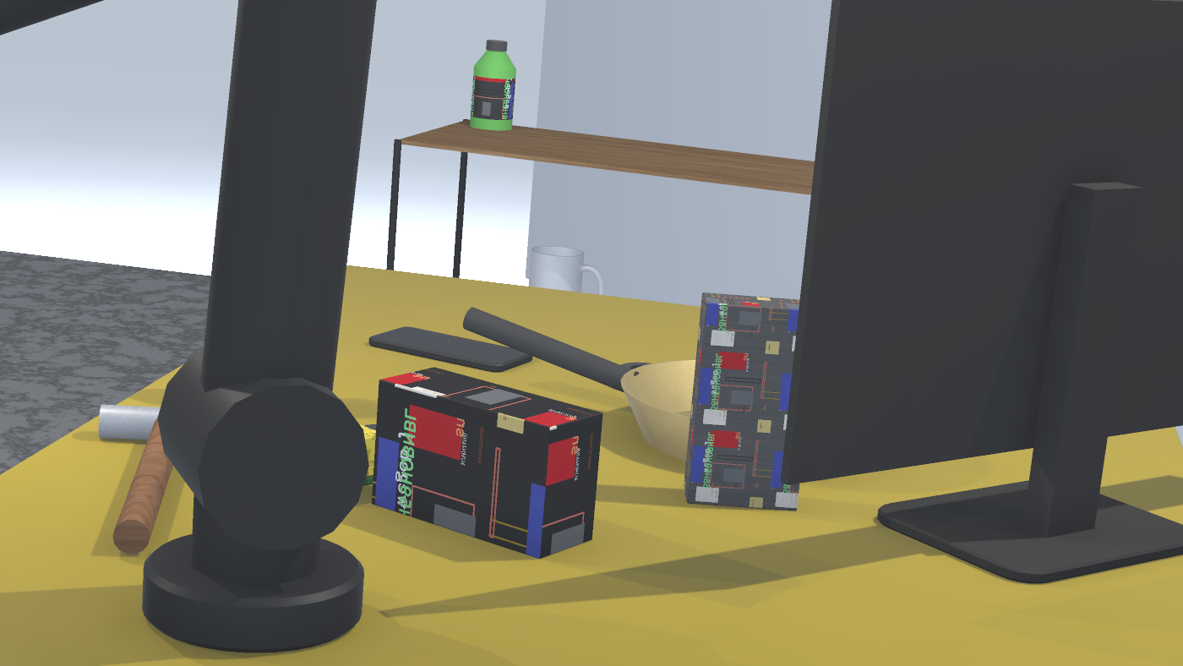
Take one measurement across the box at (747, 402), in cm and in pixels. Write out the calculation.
Physical size ≈ 16.7 cm
Edge pixels: (740, 506), (755, 297)
Size in pixels = √((755 − 740)² + (506 − 297)²) = 210 px
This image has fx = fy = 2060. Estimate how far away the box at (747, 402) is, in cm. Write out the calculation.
Distance = focal length × physical size ÷ size in pixels = 2060 × 16.7 ÷ 210 = 163.8 cm
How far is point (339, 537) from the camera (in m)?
1.473
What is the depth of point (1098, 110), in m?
1.538
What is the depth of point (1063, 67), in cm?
150.4
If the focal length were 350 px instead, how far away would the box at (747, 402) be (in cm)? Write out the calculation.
Distance = focal length × physical size ÷ size in pixels = 350 × 16.7 ÷ 210 = 27.8 cm
